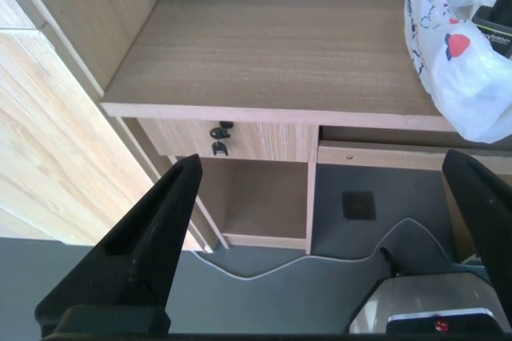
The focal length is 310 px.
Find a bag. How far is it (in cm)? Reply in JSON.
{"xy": [478, 83], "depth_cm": 33.3}
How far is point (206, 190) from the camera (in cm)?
77.7
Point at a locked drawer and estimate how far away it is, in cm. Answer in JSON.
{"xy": [233, 140], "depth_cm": 50.8}
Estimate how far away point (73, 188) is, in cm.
67.5
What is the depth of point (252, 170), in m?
1.055
